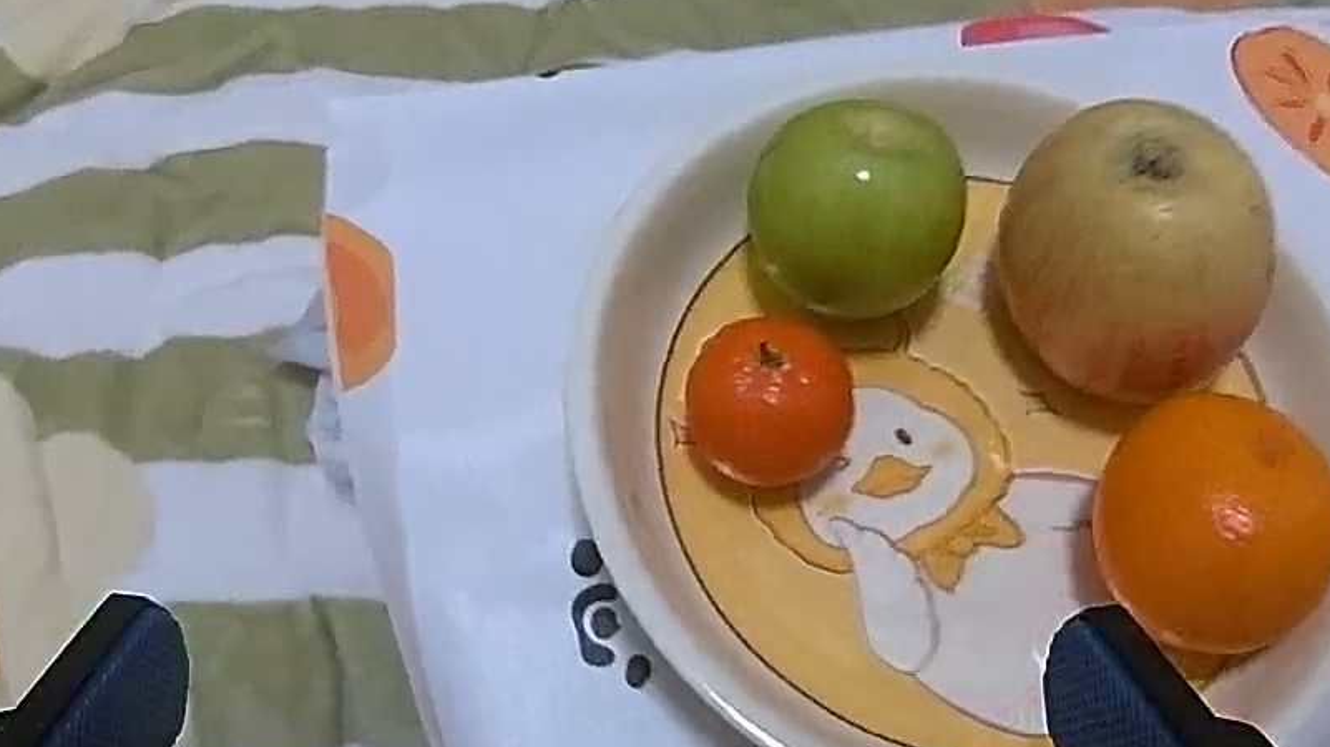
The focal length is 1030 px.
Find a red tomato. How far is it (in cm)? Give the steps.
Pixel: (771, 382)
Endpoints: (684, 402), (852, 402)
Size in pixels = 852 − 684 = 168 px
Real size ≈ 3.6 cm
Depth = focal length × real size / size in pixels = 1030 × 3.6 / 168 = 22.1 cm
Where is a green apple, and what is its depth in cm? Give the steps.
Pixel: (862, 186)
Endpoints: (746, 209), (965, 209)
Size in pixels = 965 − 746 = 219 px
Real size ≈ 5.1 cm
Depth = focal length × real size / size in pixels = 1030 × 5.1 / 219 = 24.0 cm
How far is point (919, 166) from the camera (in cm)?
22.3
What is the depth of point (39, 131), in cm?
58.5
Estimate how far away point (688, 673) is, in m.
0.174
